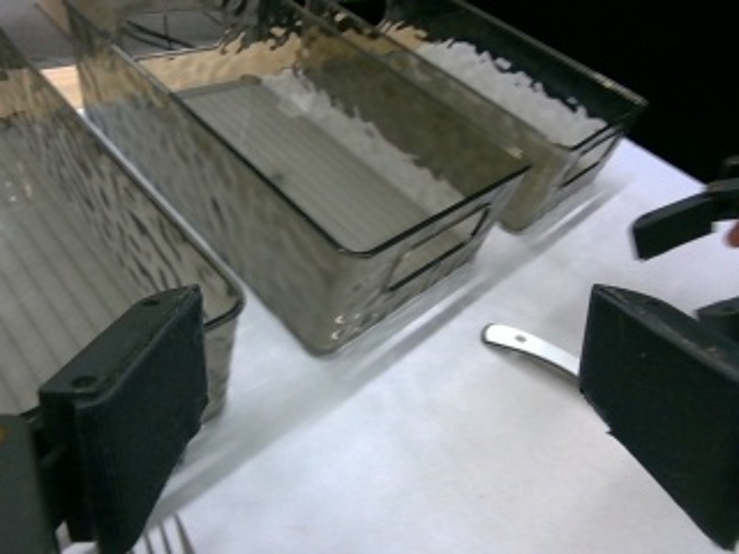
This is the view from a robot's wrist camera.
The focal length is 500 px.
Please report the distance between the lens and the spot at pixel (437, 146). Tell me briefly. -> Somewhere near 33.3 centimetres.
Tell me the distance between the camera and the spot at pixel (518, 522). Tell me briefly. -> 22.5 centimetres from the camera.
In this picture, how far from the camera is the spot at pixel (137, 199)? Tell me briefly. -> That's 20.6 centimetres.
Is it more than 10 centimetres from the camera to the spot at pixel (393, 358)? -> Yep
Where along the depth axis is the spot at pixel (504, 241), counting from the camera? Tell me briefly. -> 36.6 centimetres from the camera.
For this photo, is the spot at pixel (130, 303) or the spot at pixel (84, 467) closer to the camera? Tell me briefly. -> Going with the spot at pixel (84, 467).
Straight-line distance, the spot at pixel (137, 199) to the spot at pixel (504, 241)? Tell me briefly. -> 25.2 centimetres or so.
